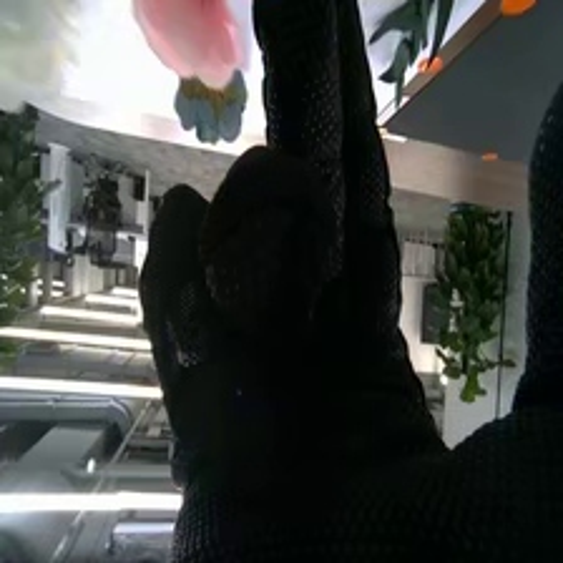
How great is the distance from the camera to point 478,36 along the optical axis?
0.139 metres

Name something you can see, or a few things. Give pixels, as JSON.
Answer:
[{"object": "blue flower", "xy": [212, 111]}, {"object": "pink flower", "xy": [192, 43]}]

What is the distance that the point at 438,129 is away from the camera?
0.205 meters
